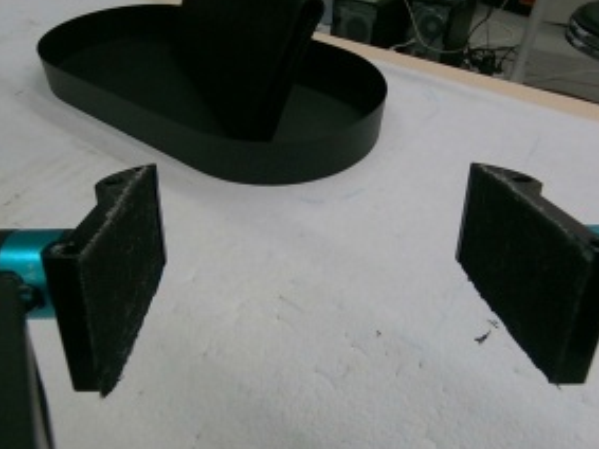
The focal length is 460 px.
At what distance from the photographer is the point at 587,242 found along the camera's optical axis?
0.250 feet

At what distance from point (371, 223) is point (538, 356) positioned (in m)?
0.165

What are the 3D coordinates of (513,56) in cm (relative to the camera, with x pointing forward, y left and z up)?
(196.2, -89.4, 70.7)

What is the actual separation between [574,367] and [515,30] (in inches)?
100.41

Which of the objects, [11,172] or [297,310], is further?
[11,172]

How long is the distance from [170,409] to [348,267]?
0.103 m

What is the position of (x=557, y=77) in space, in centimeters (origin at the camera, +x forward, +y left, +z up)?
(191.1, -104.7, 59.9)

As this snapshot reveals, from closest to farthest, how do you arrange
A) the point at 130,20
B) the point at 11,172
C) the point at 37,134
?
the point at 11,172 → the point at 37,134 → the point at 130,20

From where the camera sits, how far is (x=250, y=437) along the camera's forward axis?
16.3cm

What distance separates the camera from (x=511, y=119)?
34.1cm

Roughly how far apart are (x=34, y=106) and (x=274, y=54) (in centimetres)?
19.7

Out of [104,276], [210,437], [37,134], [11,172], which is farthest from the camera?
[37,134]

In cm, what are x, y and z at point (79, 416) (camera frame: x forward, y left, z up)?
(16.5, 8.1, -7.1)

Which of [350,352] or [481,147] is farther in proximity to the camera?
[481,147]

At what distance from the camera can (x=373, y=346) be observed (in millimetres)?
193

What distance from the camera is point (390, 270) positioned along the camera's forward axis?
22.5cm

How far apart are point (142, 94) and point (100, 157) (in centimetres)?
8.9

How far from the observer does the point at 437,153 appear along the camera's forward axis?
0.303m

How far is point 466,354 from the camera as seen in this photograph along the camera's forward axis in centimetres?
19.2

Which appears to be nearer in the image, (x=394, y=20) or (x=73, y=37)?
(x=73, y=37)

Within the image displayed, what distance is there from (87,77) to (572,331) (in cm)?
40.0

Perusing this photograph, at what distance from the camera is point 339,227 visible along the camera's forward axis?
0.247 metres

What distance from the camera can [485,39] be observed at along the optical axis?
6.840 feet
